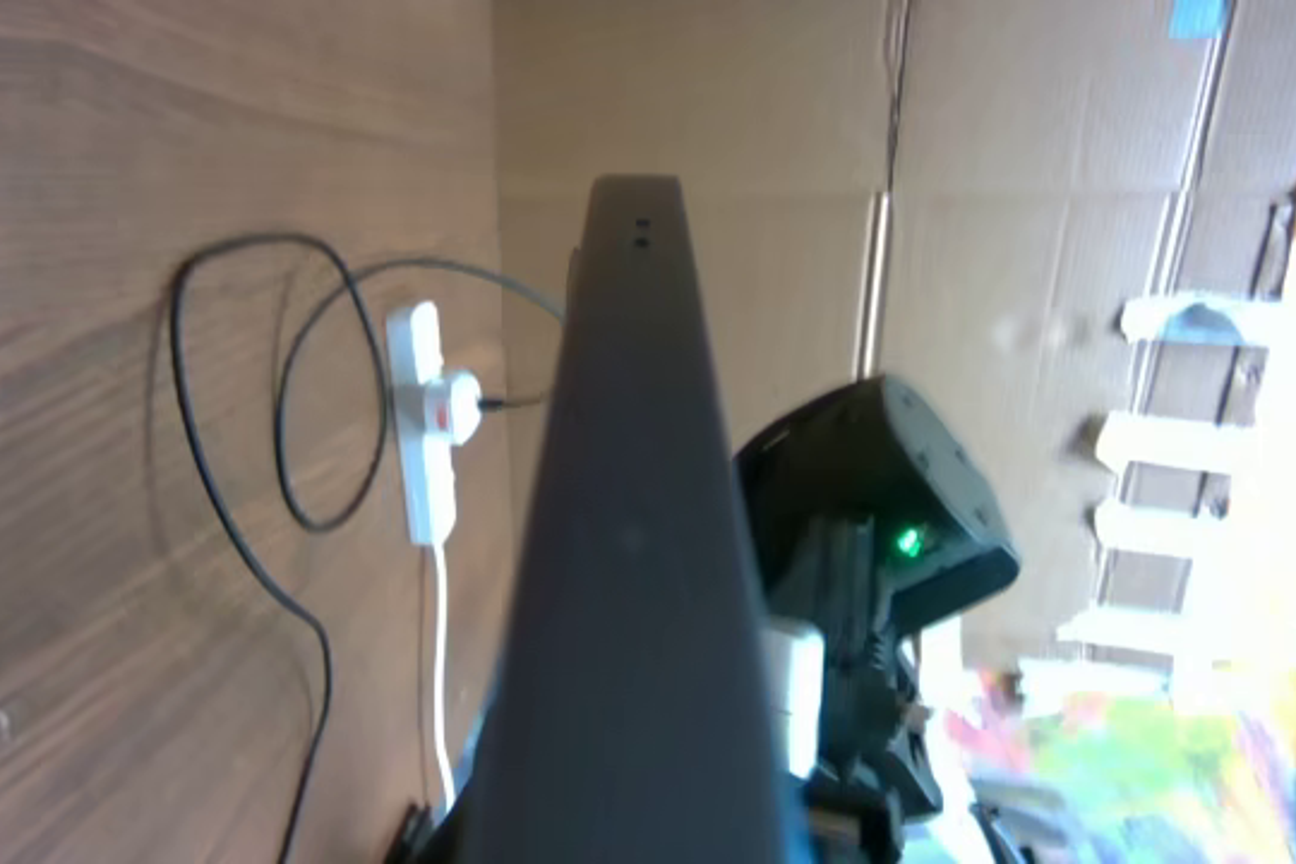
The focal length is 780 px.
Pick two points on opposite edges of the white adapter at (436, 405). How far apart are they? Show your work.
Physical span: about 20.5 cm
Opposite edges: (425, 302), (451, 529)
Span in the image = sqrt((451 - 425)^2 + (529 - 302)^2) = 228 px
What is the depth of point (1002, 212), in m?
0.841
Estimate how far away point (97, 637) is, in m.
0.324
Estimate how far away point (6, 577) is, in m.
0.281
